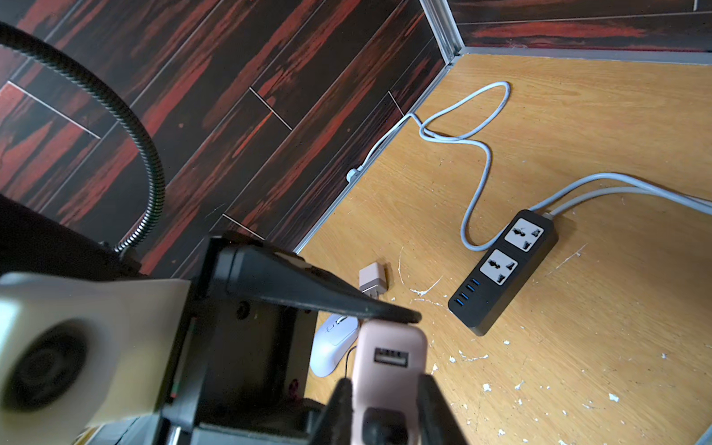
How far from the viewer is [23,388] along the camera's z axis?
0.08 meters

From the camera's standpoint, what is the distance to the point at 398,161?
63.4 cm

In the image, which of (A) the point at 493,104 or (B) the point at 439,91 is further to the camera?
(B) the point at 439,91

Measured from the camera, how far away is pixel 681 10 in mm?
351

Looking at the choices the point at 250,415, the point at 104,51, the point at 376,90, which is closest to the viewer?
the point at 250,415

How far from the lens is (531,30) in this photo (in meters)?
0.55

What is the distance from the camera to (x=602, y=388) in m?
0.27

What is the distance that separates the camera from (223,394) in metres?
0.12

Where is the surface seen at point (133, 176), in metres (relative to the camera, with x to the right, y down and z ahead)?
(-0.397, -0.078, 0.569)

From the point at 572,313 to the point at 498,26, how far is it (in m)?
0.56

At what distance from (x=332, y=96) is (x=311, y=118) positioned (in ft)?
0.21

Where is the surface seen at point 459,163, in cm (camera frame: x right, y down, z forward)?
(18.8, -9.8, 52.3)

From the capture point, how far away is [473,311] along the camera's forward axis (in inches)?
13.90

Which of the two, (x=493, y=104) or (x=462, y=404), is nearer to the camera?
(x=462, y=404)

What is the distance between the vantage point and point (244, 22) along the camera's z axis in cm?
54.4

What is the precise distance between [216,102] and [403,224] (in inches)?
16.11

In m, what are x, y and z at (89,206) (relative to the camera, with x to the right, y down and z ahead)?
(-0.464, -0.026, 0.559)

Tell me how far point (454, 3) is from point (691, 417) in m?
0.73

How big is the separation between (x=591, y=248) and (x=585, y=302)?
6.3 cm

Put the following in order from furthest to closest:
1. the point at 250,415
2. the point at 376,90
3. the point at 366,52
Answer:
the point at 376,90
the point at 366,52
the point at 250,415

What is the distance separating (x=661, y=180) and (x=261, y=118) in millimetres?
639

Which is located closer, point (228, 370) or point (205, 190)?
point (228, 370)

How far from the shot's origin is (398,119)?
0.77 meters
